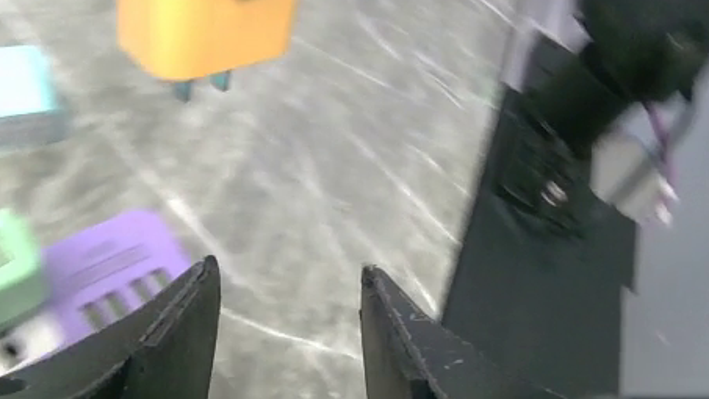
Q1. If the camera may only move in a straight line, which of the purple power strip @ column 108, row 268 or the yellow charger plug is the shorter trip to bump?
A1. the yellow charger plug

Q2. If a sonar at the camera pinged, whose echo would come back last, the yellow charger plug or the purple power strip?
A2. the purple power strip

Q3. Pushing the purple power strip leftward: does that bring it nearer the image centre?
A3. no

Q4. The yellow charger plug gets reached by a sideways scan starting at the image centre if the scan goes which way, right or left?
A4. left

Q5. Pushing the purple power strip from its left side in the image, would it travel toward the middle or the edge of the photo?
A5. the middle

